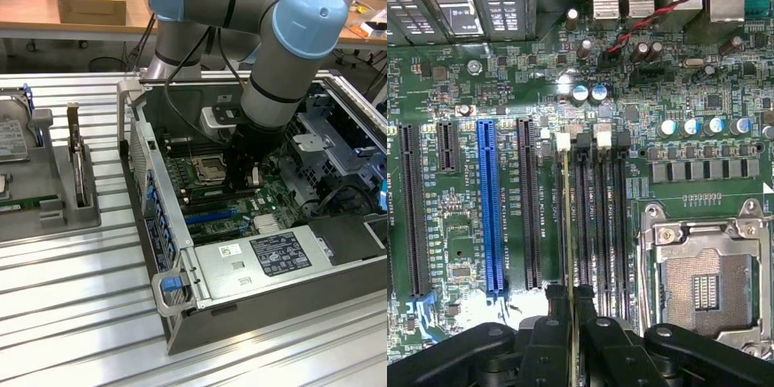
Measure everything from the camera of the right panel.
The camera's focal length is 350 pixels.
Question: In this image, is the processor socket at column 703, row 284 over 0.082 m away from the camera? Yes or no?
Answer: yes

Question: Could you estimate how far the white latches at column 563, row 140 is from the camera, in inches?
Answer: Close to 6.8 in.

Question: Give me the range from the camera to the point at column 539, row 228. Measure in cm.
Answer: About 18.9 cm from the camera.

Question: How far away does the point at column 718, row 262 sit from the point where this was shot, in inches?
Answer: Maybe 8.0 in.

